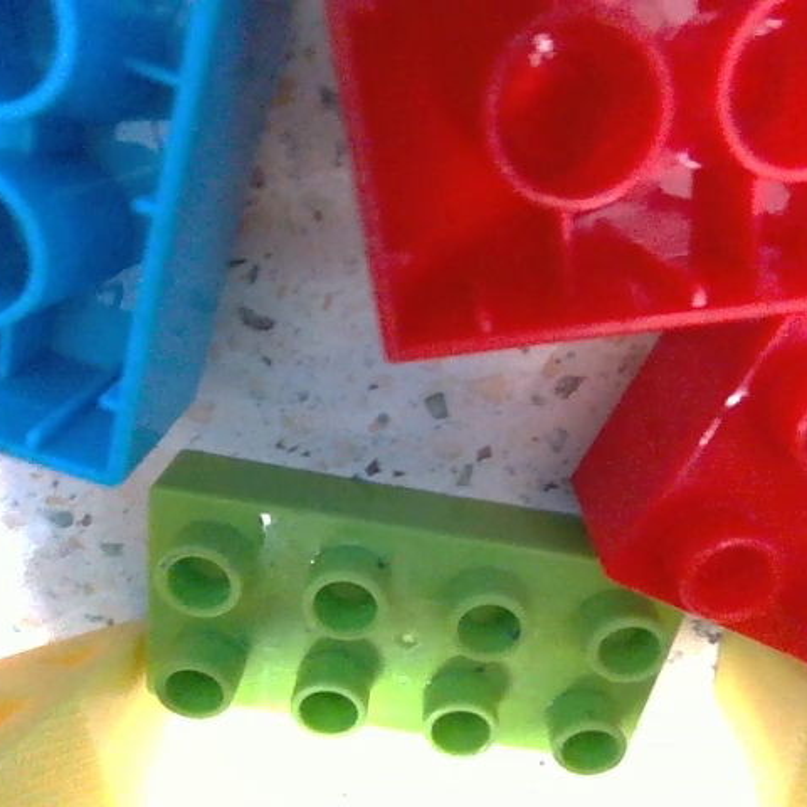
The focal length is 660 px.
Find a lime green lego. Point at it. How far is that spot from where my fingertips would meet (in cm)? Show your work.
Where the fingertips would meet: at (444, 654), depth: about 9.3 cm
Lime green lego: at (343, 604), depth: about 7.5 cm
Ahead = object depth - fingertip depth = 7.5 - 9.3 = -1.8 cm
Right of the fingertips: about -1.2 cm
Down from the fingertips: about -1.2 cm
Straight-line distance = sqrt(ahead^2 + right^2 + down^2) = sqrt((-1.8)^2 + (-1.2)^2 + (-1.2)^2) = 2.5 cm
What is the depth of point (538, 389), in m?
0.077
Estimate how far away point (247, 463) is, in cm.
8.0
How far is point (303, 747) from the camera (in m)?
0.100
